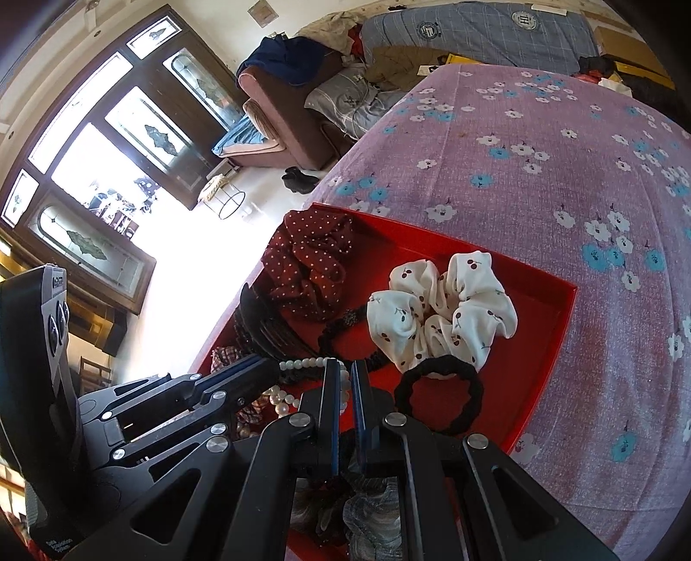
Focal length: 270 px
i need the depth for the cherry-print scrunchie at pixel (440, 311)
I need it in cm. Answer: 15.8 centimetres
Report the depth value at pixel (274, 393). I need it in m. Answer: 0.178 metres
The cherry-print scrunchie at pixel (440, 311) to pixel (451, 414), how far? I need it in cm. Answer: 6.7 centimetres
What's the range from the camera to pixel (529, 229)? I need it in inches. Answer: 6.8 inches
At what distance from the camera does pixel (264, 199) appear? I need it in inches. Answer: 79.6 inches
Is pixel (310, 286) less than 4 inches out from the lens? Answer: no
